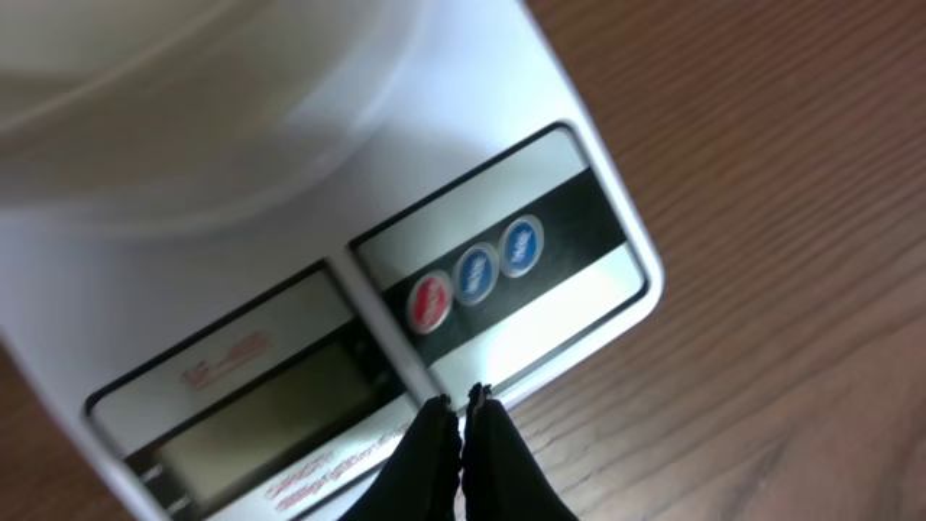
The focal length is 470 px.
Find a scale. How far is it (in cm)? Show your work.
Pixel: (236, 353)
Edge pixels: (60, 425), (605, 149)
Apparent span = sqrt((605 - 60)^2 + (425 - 149)^2) = 611 px
Real span ≈ 15.2 cm
Depth = focal length * real span / apparent span = 470 * 15.2 / 611 = 11.7 cm
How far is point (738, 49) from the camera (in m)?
0.15
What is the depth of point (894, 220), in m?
0.16
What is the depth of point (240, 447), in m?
0.12
